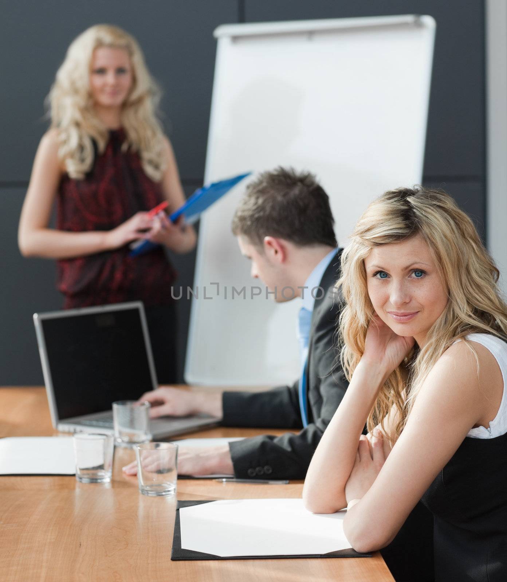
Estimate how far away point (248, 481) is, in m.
2.750
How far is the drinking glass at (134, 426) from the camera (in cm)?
297.2
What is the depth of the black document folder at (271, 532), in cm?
238.8
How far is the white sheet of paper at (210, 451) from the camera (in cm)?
294.1
